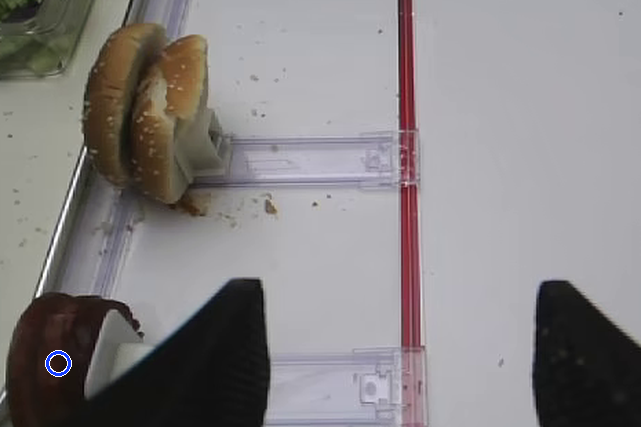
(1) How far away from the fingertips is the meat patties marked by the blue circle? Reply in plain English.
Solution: Distance from the fingertips to the meat patties marked by the blue circle: 215 mm.
